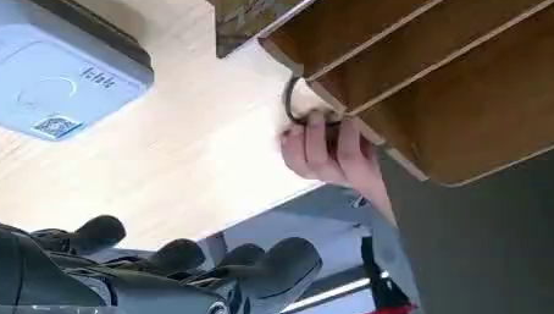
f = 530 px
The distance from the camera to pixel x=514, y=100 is 23 centimeters.
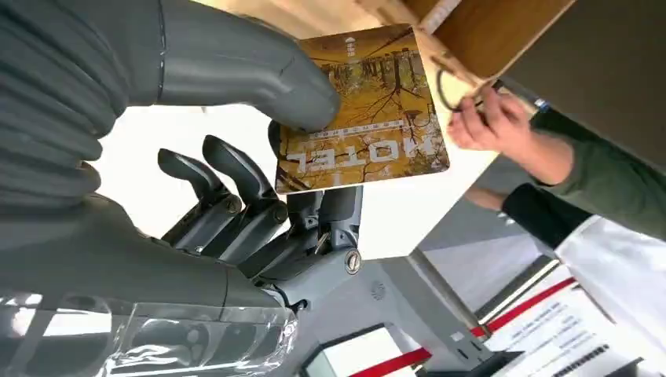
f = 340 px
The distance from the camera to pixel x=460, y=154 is 56 centimeters.
